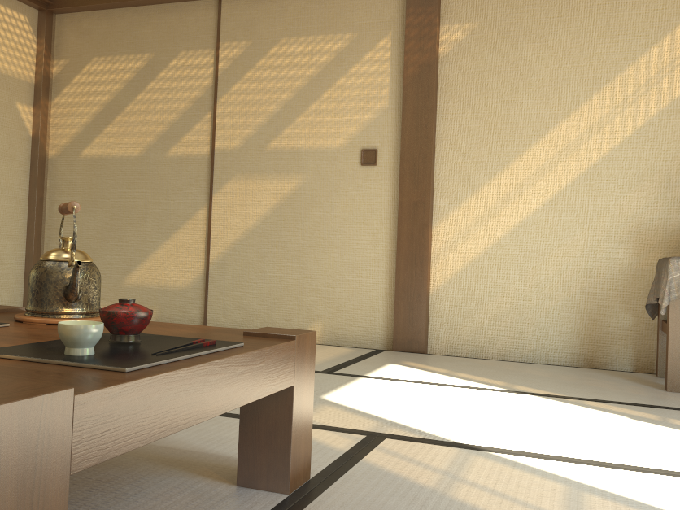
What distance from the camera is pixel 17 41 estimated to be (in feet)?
16.1

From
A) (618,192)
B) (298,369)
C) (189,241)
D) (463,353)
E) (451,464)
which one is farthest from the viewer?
(189,241)

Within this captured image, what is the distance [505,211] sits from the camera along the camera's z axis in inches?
162

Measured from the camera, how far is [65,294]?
1.69 meters

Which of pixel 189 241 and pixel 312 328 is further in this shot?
pixel 189 241

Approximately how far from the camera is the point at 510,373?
3.54m

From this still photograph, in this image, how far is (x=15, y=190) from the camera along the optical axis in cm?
497

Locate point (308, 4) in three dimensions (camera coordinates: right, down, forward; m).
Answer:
(-0.20, -1.58, 4.51)

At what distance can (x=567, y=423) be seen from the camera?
2.48m

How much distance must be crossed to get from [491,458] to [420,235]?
7.53 ft

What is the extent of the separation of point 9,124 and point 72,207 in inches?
144

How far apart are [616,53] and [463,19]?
0.86m

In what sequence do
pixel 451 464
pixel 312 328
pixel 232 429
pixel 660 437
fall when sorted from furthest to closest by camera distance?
pixel 312 328, pixel 660 437, pixel 232 429, pixel 451 464

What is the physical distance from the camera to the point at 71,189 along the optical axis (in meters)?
5.10

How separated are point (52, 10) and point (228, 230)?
214 centimetres

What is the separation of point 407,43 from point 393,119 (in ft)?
1.46

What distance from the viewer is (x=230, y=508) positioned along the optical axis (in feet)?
4.89

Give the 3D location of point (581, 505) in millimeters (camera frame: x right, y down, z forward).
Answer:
(533, 555, 1634)

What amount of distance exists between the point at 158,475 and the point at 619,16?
3474 millimetres

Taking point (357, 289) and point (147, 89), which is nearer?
point (357, 289)

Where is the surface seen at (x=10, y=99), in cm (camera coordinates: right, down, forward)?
(-228, -107, 488)

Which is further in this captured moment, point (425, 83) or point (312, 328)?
point (312, 328)

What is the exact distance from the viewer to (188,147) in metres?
4.80
